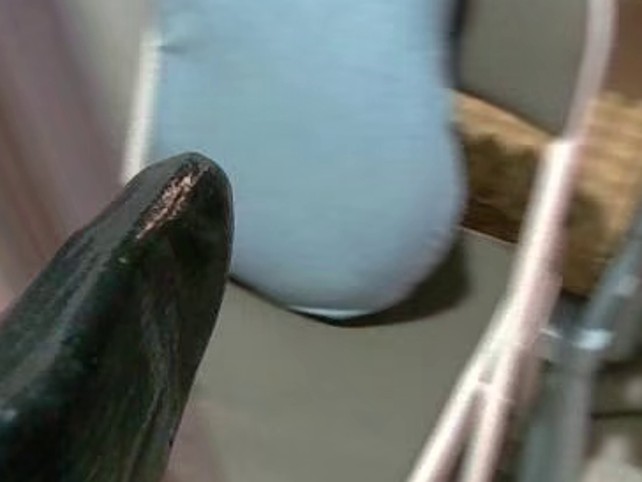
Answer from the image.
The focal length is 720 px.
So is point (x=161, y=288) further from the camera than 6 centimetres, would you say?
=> yes
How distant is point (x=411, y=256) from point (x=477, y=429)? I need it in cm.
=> Approximately 14.8 centimetres.
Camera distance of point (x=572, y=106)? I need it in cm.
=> Depth: 51.3 centimetres.
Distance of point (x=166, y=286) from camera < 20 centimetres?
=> yes
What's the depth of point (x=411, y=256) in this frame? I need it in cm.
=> Maybe 56.0 centimetres.
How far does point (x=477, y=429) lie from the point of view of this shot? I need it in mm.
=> About 576 millimetres from the camera.
